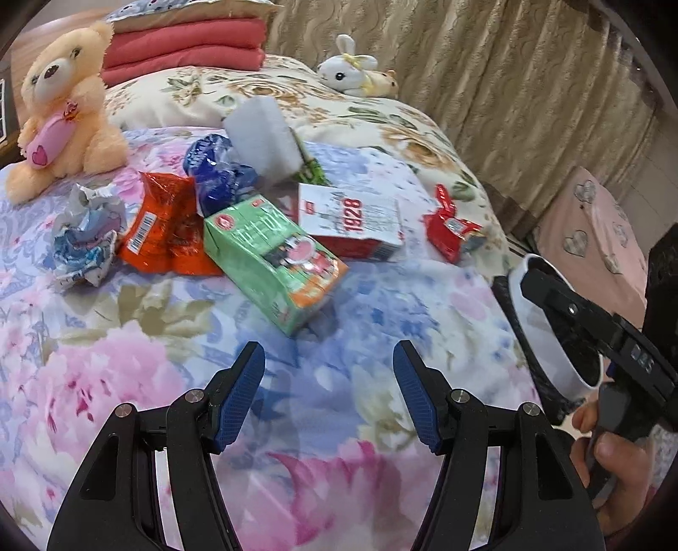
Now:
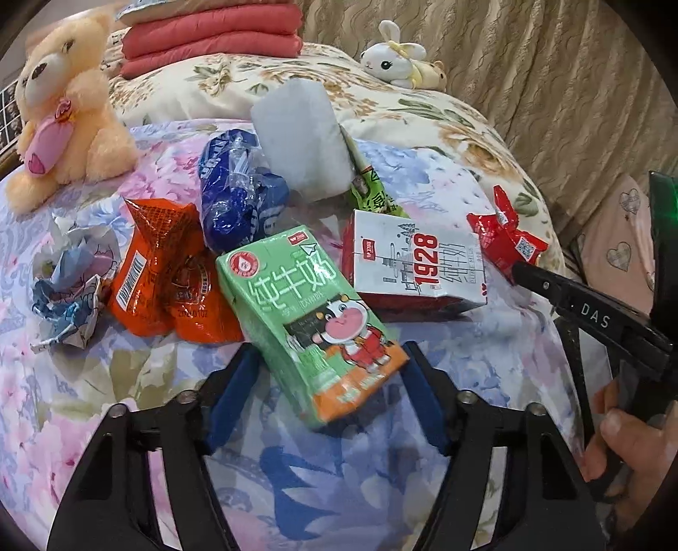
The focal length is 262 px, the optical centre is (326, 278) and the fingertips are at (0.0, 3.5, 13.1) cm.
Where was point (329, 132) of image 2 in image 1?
[282, 132]
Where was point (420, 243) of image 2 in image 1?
[348, 204]
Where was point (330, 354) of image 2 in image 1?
[293, 270]
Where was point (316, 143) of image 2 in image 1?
[273, 143]
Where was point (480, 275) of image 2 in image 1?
[396, 225]
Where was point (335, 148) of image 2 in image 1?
[287, 144]
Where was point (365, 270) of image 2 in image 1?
[307, 221]
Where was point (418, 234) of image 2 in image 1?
[346, 199]
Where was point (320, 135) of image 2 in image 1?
[275, 136]
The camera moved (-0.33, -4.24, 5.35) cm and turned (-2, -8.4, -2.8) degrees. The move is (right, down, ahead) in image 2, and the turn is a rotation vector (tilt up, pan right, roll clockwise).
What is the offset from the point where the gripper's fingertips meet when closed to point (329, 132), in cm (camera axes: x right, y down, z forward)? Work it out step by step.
Match in image 1: (282, 132)
Lens distortion: too large to triangulate
Depth by eye ≈ 13.4 cm
Right of the camera ≈ 0.2 cm
Down from the camera ≈ -8.4 cm
From the fingertips = (right, down, depth) - fingertips = (0.2, -8.4, 13.4) - (0.0, 3.5, 13.1) = (0.2, -11.9, 0.3) cm
Would the fingertips close on that exact spot? no
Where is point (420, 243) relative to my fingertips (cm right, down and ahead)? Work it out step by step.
Match in image 1: (348, 204)
Lens distortion: small
With the camera's turn undone = (348, 204) rotated by (2, 8.4, 2.8) degrees = (392, 194)
Shift in y = 194 - 243 = -49 px
Pixels from centre = 194 - 278 = -84 px
Depth = (focal length · move down - pixels from centre · move ahead) / shift = (262 · (-4.24) - (-84) · 5.35) / (-49) = (-1110.88 - (-449.4)) / (-49) = -661.48 / (-49) = 13.5 cm
Right of the camera ≈ 5.1 cm
Down from the camera ≈ -1.9 cm
From the fingertips = (right, down, depth) - fingertips = (5.1, -1.9, 13.5) - (0.0, 3.5, 13.1) = (5.1, -5.4, 0.4) cm
Would the fingertips close on that exact spot? no
